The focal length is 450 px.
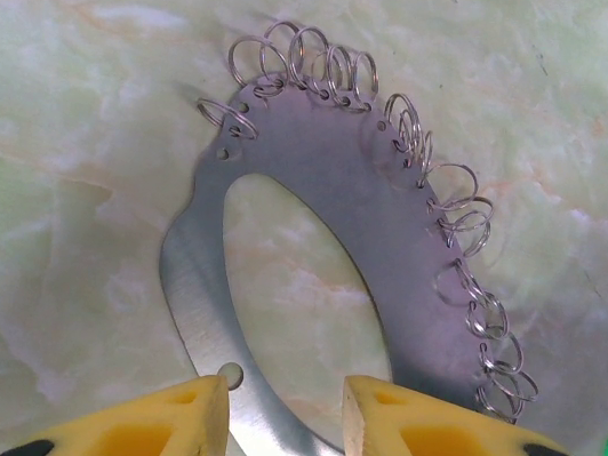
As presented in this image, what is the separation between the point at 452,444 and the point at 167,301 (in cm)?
9.7

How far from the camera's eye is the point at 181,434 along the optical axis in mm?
66

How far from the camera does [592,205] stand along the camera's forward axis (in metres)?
0.254

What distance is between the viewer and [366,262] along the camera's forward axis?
7.05 inches

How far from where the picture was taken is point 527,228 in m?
0.227

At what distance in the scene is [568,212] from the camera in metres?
0.243

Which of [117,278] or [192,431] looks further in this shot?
[117,278]

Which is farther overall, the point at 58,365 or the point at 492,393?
the point at 492,393

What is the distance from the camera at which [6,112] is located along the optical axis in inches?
4.96

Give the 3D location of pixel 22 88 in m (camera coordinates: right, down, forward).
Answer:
(-0.084, -0.042, 0.129)

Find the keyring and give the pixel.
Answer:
(402, 126)

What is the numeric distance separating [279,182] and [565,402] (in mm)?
182

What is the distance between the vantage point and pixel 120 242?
13.7 cm

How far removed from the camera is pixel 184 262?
146mm

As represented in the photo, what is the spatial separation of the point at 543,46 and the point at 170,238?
0.227m

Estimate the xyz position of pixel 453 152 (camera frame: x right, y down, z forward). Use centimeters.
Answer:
(6.8, -3.4, 20.8)

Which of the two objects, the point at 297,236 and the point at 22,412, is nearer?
the point at 22,412

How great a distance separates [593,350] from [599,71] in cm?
16.1
